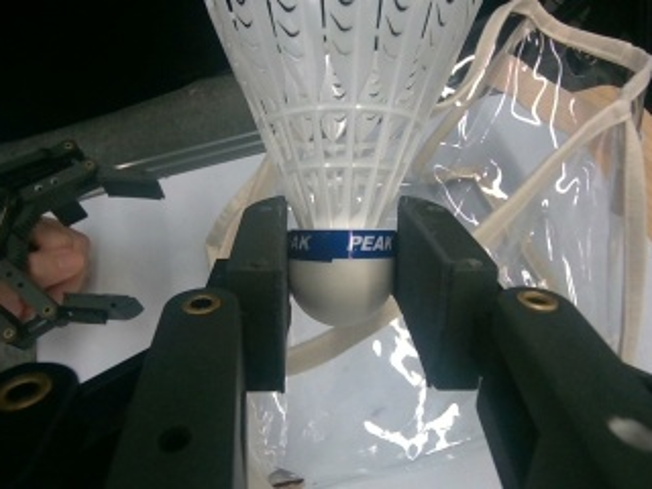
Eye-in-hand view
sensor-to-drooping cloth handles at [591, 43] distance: 30.2 cm
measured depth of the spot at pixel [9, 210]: 26.1 cm
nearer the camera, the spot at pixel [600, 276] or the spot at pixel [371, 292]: the spot at pixel [371, 292]
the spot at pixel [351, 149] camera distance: 8.2 cm
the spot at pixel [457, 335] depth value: 8.0 cm
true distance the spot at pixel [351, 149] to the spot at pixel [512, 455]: 5.7 cm
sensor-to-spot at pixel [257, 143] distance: 42.0 cm
